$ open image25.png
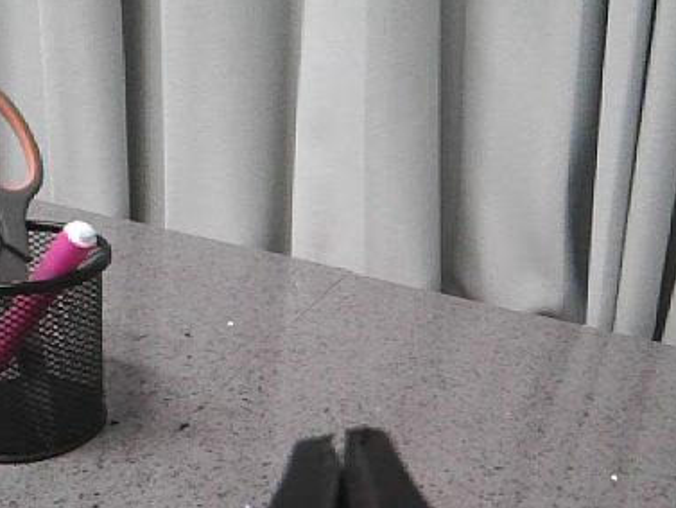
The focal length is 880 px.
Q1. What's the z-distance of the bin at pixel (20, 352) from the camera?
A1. 0.428 m.

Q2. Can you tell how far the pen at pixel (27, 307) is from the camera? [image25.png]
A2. 0.418 m.

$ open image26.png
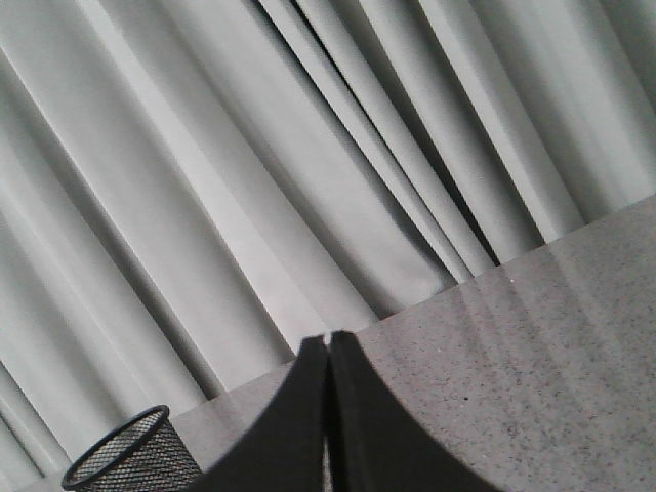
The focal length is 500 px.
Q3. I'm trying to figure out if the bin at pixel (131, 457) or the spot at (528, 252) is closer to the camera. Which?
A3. The bin at pixel (131, 457).

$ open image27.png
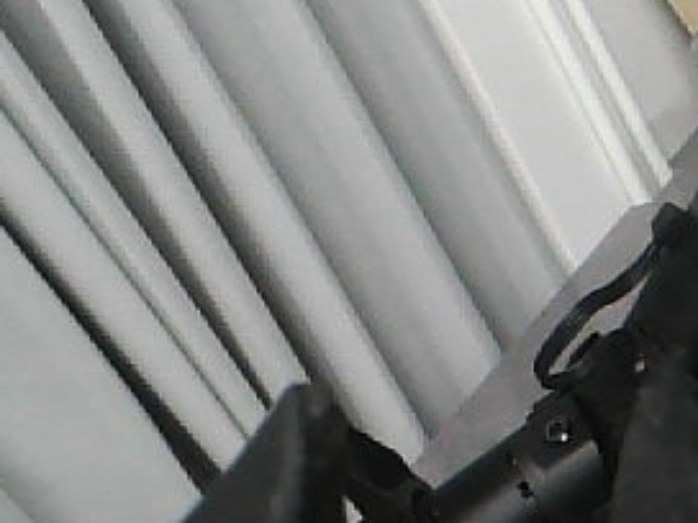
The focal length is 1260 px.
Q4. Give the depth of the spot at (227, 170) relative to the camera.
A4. 0.946 m.

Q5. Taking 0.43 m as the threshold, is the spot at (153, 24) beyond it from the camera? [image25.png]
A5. Yep.

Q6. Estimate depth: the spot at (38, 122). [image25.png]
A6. 0.807 m.

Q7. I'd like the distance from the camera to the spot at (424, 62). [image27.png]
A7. 1.091 m.

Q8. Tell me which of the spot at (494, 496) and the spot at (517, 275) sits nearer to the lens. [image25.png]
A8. The spot at (494, 496).

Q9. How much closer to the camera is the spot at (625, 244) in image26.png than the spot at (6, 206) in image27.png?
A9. 0.346 m.

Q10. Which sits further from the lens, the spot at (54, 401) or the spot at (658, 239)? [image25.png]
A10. The spot at (658, 239).

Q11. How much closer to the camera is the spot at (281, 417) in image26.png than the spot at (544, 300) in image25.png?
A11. 0.641 m.

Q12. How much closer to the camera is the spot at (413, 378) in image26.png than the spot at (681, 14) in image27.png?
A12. 0.826 m.

